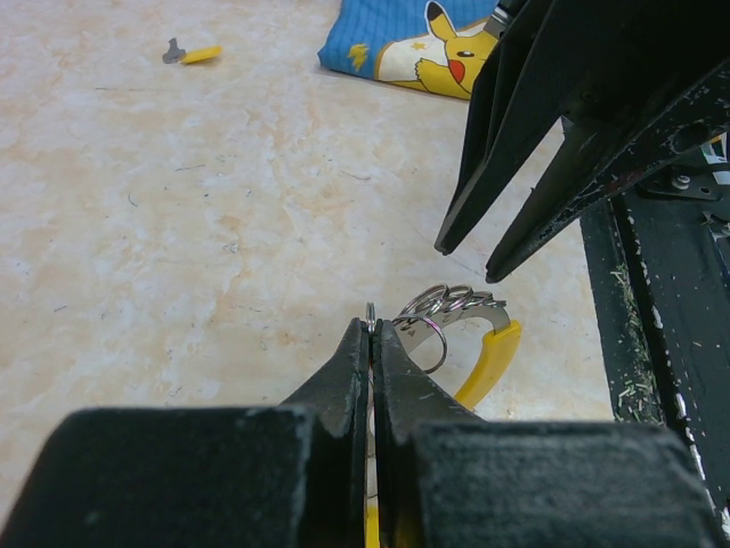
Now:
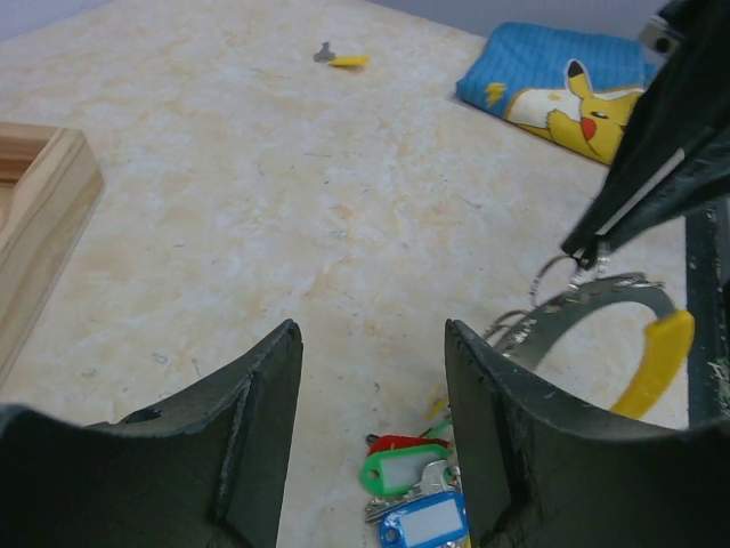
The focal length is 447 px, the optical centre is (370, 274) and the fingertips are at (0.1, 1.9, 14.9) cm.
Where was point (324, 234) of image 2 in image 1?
[216, 252]
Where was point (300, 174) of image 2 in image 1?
[176, 193]
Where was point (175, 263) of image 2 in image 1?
[59, 329]
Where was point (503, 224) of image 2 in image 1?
[396, 190]
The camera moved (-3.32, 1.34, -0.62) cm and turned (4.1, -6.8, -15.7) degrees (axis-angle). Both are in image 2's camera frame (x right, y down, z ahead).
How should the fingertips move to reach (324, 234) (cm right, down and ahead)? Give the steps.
Match in image 1: (216, 252)
Lens distortion: small
With the camera's turn undone = (216, 252) rotated by (-4.1, 6.8, 15.7) degrees = (280, 252)
Parallax in x = 280 - 324 = -44 px
Pixels from centre = 280 - 370 = -90 px
Depth = (focal length * move right - pixels from centre * move ahead) / parallax = (447 * (-3.32) - (-90) * (-0.62)) / (-44) = (-1484.04 - 55.8) / (-44) = -1539.84 / (-44) = 35.0 cm
Right of the camera = (x - centre x) * depth / focal length = (324 - 370) * 35.0 / 447 = -3.6 cm
Down from the camera = (y - centre y) * depth / focal length = (234 - 274) * 35.0 / 447 = -3.1 cm
Offset = (right, down, depth) - fingertips = (-3.6, -3.1, 35.0) - (0.1, 1.9, 14.9) = (-3.7, -5.0, 20.1) cm
Would closing now pinch that exact spot? no
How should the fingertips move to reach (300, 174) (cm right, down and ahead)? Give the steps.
Match in image 1: (176, 193)
Lens distortion: small
With the camera's turn undone = (176, 193) rotated by (-4.1, 6.8, 15.7) degrees = (261, 188)
Parallax in x = 261 - 300 = -39 px
Pixels from centre = 261 - 370 = -109 px
Depth = (focal length * move right - pixels from centre * move ahead) / parallax = (447 * (-3.32) - (-109) * (-0.62)) / (-39) = (-1484.04 - 67.58) / (-39) = -1551.62 / (-39) = 39.8 cm
Right of the camera = (x - centre x) * depth / focal length = (300 - 370) * 39.8 / 447 = -6.2 cm
Down from the camera = (y - centre y) * depth / focal length = (174 - 274) * 39.8 / 447 = -8.9 cm
Offset = (right, down, depth) - fingertips = (-6.2, -8.9, 39.8) - (0.1, 1.9, 14.9) = (-6.3, -10.8, 24.9) cm
Would closing now pinch that exact spot? no
